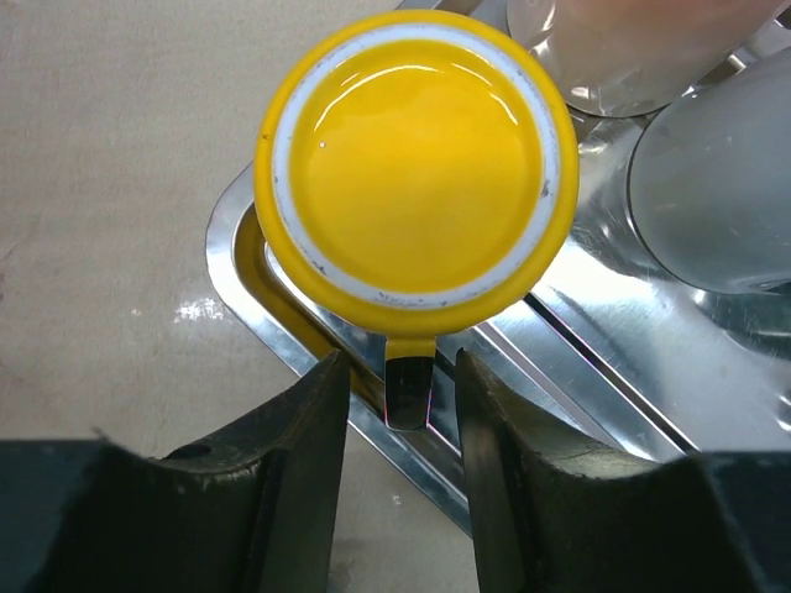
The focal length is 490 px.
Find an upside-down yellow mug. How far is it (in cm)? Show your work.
Pixel: (420, 173)
Edges: (315, 302), (516, 44)
Size in the image = √((516 - 315)² + (302 - 44)²) = 327 px
Actual size ≈ 8.0 cm
Distance from the camera = focal length × actual size / size in the image = 490 × 8.0 / 327 = 12.0 cm
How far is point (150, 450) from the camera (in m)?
0.205
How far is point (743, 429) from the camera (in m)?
0.200
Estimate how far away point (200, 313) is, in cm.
20.4
